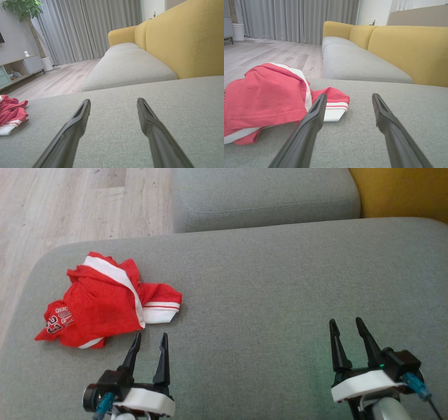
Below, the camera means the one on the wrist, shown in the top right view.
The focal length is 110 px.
[request] Depth to the spot at pixel (355, 27), please. No need to be exact.
[reply] 2.4 metres
[request] How far is the yellow backrest @ (421, 51) from where the picture was taken? No need to be exact.
[reply] 0.7 metres
[request] Depth to the spot at pixel (371, 18), please. No need to be exact.
[reply] 2.3 metres
[request] Give me the direct distance from the yellow backrest @ (421, 51) to the spot at pixel (288, 12). No need to be exact.
[reply] 3.5 metres
[request] How much extra depth does the spot at pixel (278, 29) have over the spot at pixel (445, 132)? No need to be exact.
[reply] 3.1 metres
[request] In three-dimensional space, how far apart are the spot at pixel (311, 92) and the spot at pixel (285, 45)? No need to be exact.
[reply] 3.0 metres
[request] From the spot at pixel (278, 29), how far is the spot at pixel (355, 27)? No need to be exact.
[reply] 2.2 metres
